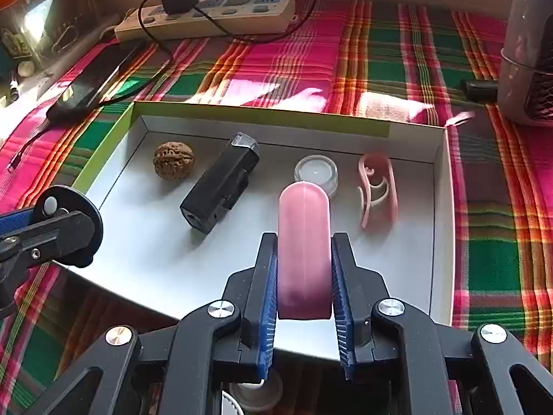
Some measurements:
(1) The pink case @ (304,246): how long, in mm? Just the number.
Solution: 47
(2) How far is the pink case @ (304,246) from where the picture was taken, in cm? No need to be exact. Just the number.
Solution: 11
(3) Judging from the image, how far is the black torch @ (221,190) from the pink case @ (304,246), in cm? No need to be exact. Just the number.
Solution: 10
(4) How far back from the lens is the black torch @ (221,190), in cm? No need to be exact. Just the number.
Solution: 20
